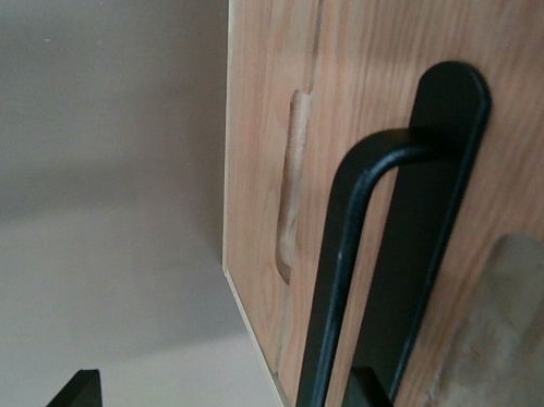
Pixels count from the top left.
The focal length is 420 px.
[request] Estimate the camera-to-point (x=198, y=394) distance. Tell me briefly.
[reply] Relative to the camera, point (x=198, y=394) sits at a depth of 0.540 m.
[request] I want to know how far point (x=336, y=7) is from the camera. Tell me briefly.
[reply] Relative to the camera, point (x=336, y=7) sits at a depth of 0.187 m.
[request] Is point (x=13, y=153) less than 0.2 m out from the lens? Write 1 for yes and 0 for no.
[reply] 0
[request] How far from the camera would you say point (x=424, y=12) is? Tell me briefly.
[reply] Point (x=424, y=12) sits 0.138 m from the camera.
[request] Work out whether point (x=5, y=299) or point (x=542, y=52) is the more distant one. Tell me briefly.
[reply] As for point (x=5, y=299) and point (x=542, y=52), the farther away is point (x=5, y=299).
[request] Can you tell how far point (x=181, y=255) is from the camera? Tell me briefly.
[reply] From the lens, point (x=181, y=255) is about 0.431 m away.
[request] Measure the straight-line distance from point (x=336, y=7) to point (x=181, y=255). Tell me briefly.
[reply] The actual distance between point (x=336, y=7) and point (x=181, y=255) is close to 0.306 m.
